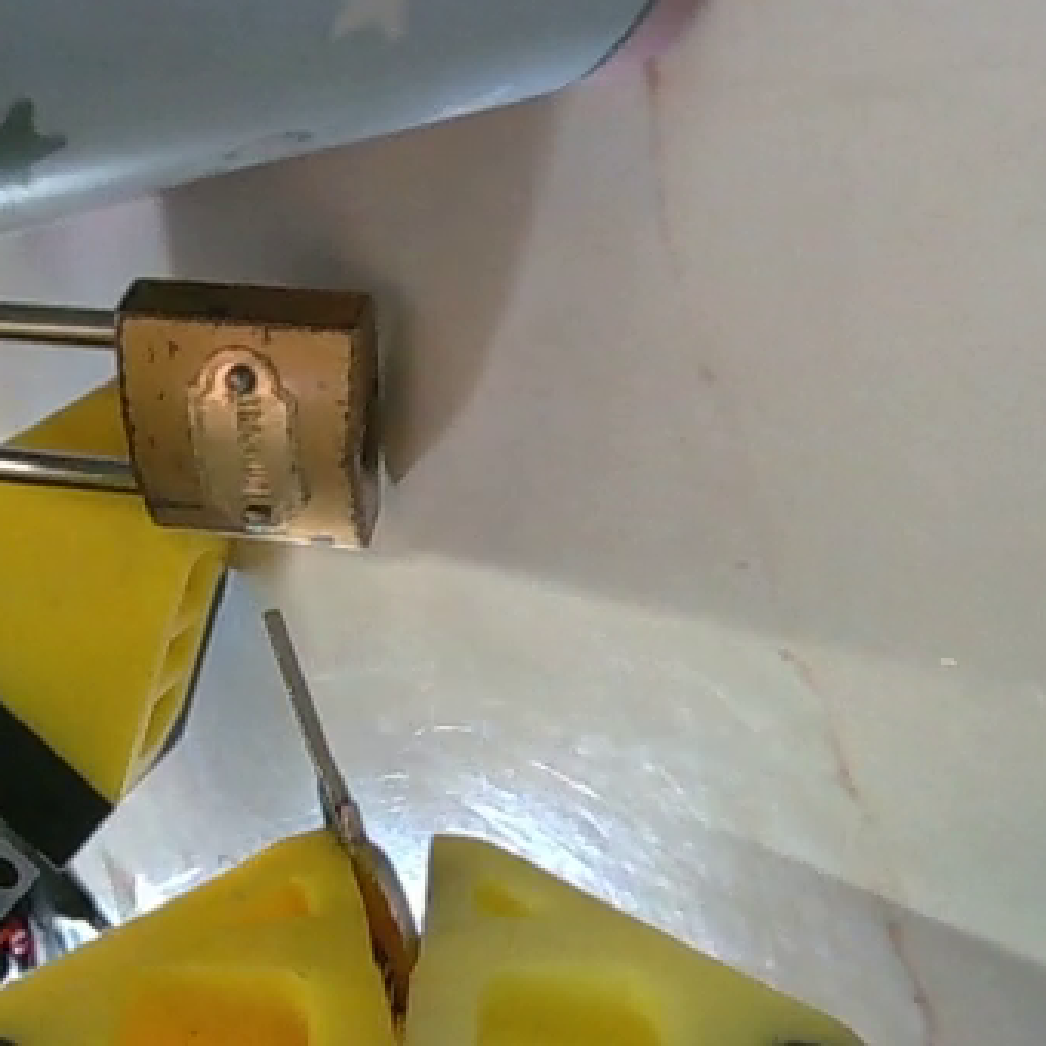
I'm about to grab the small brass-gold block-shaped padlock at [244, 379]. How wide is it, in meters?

around 0.028 m

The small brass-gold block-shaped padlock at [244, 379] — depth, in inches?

around 5.0 in

